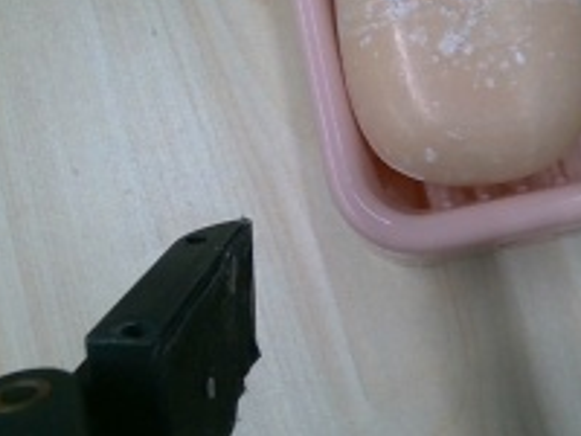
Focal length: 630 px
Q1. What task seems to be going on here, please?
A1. The gripper may be about to pick up the soap or its dish.

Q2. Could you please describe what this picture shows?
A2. A peach-coloured bar of soap with white specks sits in a pink dish on a pale wood-grain surface, with part of a black gripper at the lower left.

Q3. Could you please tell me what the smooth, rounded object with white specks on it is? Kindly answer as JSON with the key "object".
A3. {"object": "bar of soap"}

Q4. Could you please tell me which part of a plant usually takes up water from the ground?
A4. The roots

Q5. Estimate depth: the spot at (x=457, y=295). Reply in plain English.
A5. It's roughly 16 centimetres from the lens.

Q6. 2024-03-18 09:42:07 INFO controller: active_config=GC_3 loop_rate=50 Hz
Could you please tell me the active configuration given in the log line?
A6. GC_3

Q7. What's the camera's distance to the peach soap bar located at (x=469, y=10)? Reply in plain English.
A7. I'd say 12 centimetres.

